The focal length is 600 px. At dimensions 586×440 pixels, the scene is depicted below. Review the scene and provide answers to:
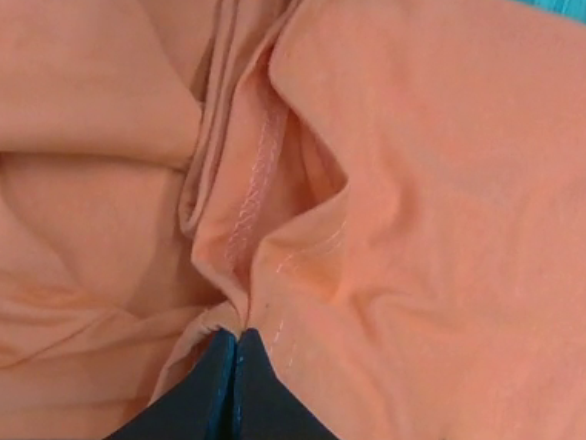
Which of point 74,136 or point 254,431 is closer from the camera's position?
point 254,431

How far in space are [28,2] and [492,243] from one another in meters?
0.16

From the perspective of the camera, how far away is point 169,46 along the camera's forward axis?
0.602 ft

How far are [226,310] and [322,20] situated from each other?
0.09 metres

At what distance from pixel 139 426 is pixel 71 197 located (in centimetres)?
11.0

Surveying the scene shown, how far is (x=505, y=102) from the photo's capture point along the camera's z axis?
8.46 inches

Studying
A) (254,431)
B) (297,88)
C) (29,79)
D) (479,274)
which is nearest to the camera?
(254,431)

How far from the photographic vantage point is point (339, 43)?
194 millimetres

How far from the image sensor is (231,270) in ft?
0.58

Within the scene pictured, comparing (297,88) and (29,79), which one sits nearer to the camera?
(29,79)

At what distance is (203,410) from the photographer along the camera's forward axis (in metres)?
0.09

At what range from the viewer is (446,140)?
208mm

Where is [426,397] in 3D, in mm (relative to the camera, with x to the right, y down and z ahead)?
(47, 62, 208)

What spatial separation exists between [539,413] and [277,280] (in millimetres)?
117

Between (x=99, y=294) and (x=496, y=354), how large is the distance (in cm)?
13.9

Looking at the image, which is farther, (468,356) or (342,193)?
(468,356)

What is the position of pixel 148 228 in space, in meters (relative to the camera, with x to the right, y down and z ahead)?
(-0.045, 0.003, 0.185)

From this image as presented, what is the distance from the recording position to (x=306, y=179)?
0.19 meters

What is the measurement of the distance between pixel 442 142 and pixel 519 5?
0.179 feet

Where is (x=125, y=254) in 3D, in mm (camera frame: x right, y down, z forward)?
(-52, 11, 184)

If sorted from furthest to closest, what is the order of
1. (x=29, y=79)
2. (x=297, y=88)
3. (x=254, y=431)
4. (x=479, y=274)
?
(x=479, y=274)
(x=297, y=88)
(x=29, y=79)
(x=254, y=431)

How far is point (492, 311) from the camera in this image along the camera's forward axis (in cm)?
21.3

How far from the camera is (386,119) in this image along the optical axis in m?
0.20
